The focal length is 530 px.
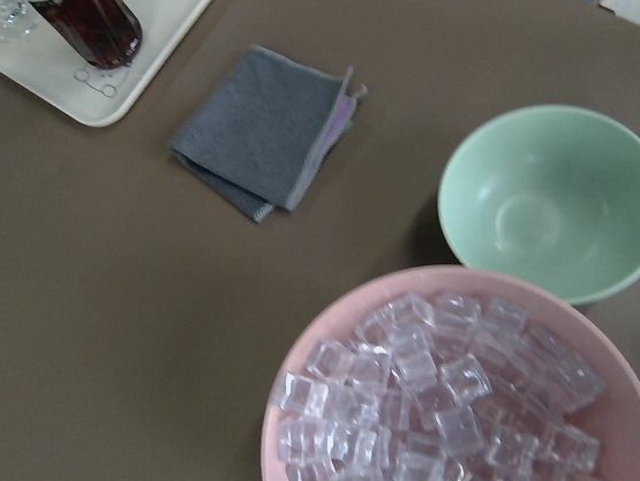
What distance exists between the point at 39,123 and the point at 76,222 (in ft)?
0.394

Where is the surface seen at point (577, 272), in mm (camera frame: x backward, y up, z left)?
(-365, -22, -173)

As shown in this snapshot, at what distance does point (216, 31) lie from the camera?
0.499 meters

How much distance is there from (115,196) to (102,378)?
0.158 m

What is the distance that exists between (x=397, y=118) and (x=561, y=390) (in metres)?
0.235

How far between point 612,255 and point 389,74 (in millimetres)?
220

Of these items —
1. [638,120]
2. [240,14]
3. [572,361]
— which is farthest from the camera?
[240,14]

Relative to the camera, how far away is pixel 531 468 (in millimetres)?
309

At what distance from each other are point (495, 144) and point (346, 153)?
4.60 inches

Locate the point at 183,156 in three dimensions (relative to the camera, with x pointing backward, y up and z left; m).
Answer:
(-0.463, 0.074, 0.119)

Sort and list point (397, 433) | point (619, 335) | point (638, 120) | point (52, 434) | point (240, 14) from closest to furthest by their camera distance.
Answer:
point (397, 433) → point (619, 335) → point (638, 120) → point (52, 434) → point (240, 14)

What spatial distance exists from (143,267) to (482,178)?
282 mm

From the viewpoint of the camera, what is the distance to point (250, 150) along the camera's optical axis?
1.456ft

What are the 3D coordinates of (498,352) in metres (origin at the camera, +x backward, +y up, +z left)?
(-0.326, -0.068, -0.108)

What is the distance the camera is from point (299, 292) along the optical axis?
0.413 m

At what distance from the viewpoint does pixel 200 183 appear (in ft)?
1.503

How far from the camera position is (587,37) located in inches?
16.40

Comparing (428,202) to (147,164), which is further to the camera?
(147,164)

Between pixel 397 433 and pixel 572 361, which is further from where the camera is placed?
pixel 397 433

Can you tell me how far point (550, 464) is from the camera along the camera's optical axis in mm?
308

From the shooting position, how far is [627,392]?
0.287 meters

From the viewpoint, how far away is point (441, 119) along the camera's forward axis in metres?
0.425

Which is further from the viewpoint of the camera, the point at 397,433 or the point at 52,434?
the point at 52,434
